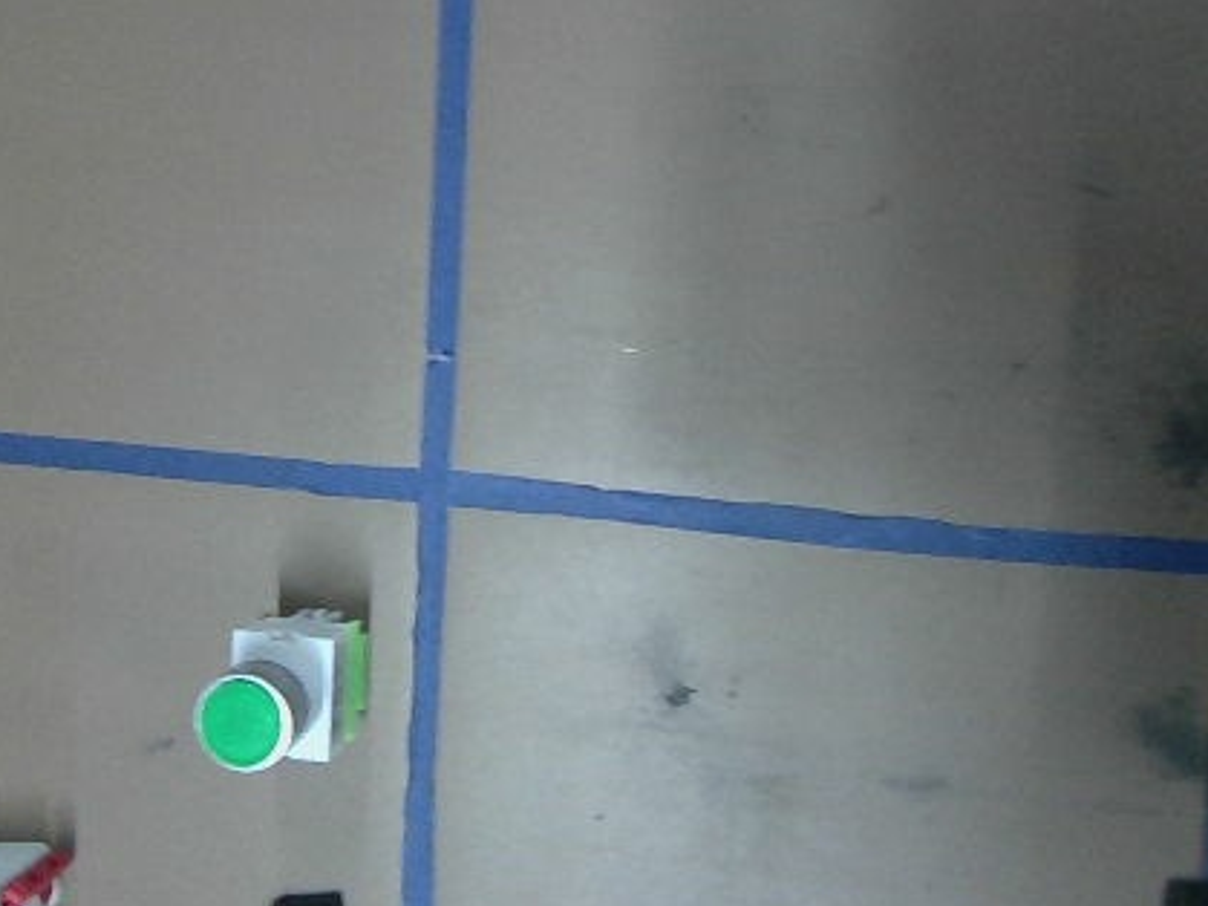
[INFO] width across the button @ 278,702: 1.0 in.
